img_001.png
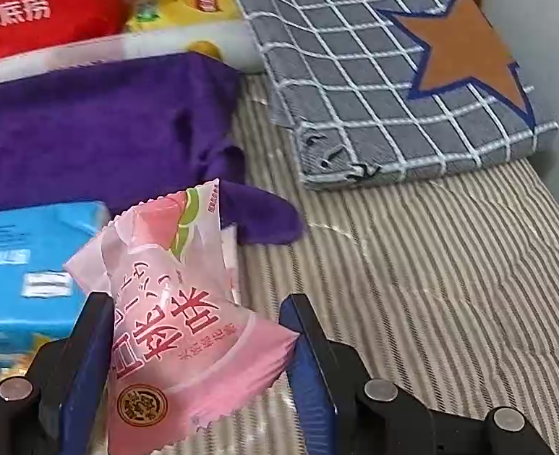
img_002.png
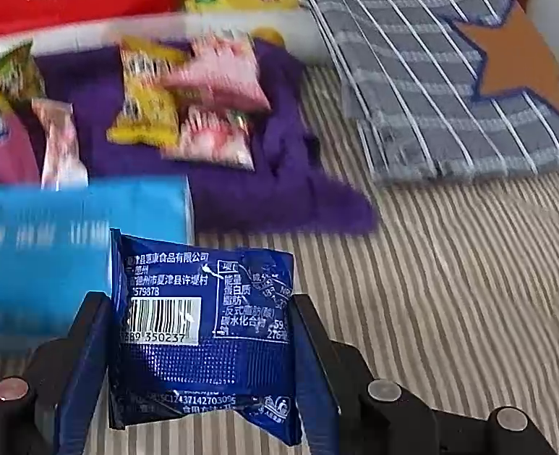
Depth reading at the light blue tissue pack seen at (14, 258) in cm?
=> ~18.6 cm
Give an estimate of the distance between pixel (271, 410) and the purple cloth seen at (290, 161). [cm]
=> ~19.9 cm
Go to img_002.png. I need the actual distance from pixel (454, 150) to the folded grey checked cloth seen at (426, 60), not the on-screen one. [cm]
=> ~11.5 cm
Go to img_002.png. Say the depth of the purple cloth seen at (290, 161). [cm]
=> ~28.4 cm
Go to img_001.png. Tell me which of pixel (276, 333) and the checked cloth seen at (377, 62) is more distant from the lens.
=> The checked cloth seen at (377, 62)
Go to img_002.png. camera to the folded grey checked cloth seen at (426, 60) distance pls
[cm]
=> ~38.0 cm
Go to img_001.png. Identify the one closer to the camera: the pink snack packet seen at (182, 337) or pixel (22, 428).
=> Pixel (22, 428)
